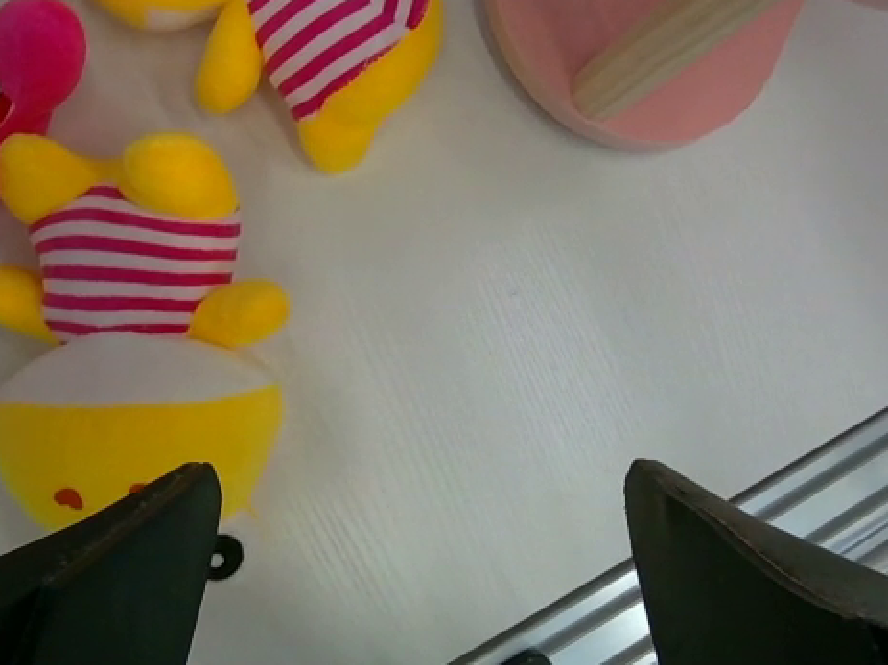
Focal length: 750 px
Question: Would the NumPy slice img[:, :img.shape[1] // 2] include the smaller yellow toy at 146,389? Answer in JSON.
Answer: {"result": "yes"}

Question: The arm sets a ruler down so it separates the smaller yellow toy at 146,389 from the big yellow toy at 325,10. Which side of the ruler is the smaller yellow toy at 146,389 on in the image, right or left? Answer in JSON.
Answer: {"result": "left"}

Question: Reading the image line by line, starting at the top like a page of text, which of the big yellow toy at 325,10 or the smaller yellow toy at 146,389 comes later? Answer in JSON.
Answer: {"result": "the smaller yellow toy"}

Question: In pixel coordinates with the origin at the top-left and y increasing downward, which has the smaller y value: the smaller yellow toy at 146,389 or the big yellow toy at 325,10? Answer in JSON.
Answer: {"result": "the big yellow toy"}

